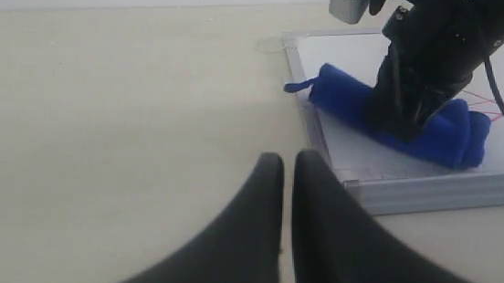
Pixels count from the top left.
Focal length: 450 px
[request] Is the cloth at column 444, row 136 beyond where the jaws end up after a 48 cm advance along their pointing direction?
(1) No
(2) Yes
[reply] 1
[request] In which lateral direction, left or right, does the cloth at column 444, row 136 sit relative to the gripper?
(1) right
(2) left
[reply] 1
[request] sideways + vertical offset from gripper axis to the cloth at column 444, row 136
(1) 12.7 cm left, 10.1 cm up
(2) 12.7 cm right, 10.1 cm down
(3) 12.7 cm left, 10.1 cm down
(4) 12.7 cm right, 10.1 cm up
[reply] 2
